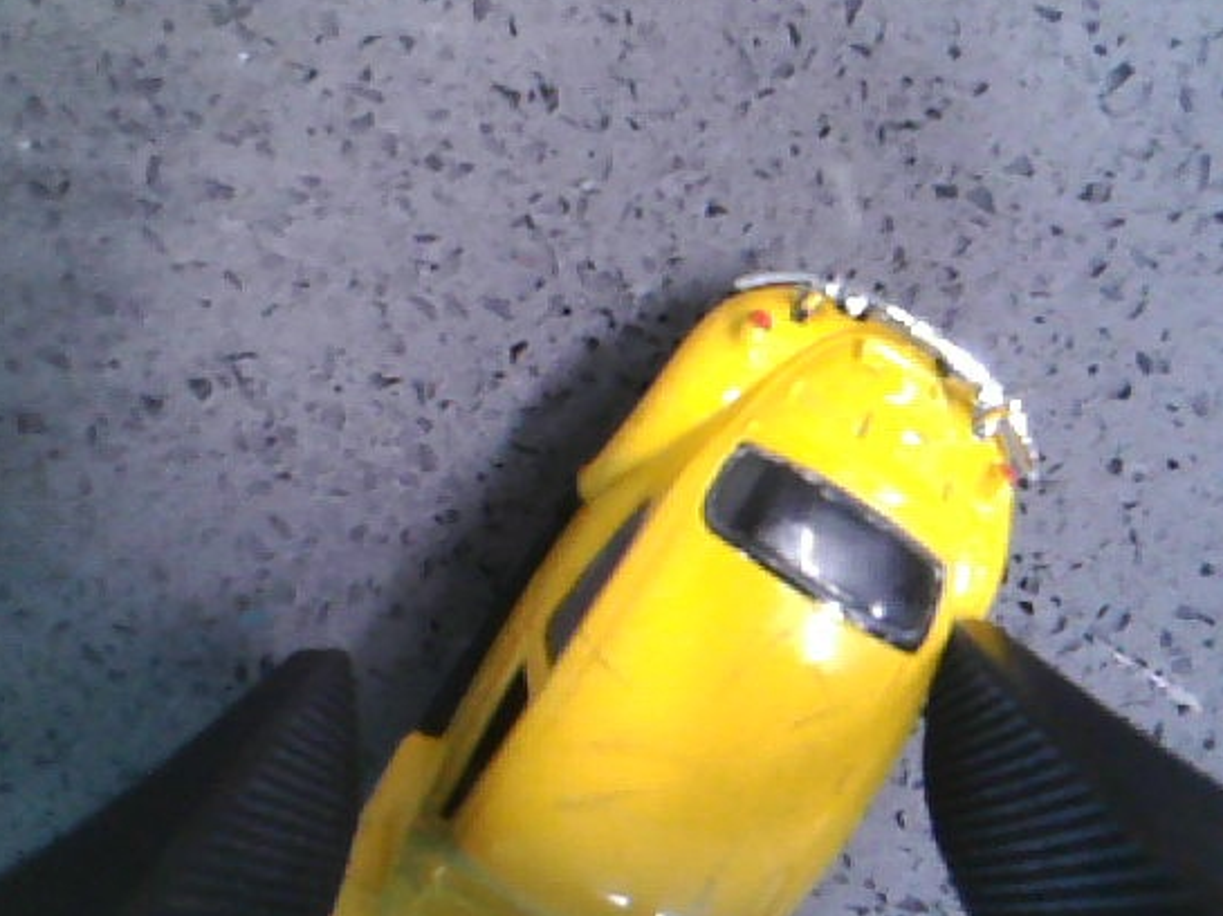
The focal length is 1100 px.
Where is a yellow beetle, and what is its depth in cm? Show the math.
Location: (681, 724)
Edge pixels: (525, 589), (862, 812)
Size in pixels = √((862 - 525)² + (812 - 589)²) = 404 px
Real size ≈ 4.1 cm
Depth = focal length × real size / size in pixels = 1100 × 4.1 / 404 = 11.2 cm
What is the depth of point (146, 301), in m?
0.146
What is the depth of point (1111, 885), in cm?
7.5
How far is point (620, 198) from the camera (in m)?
0.139
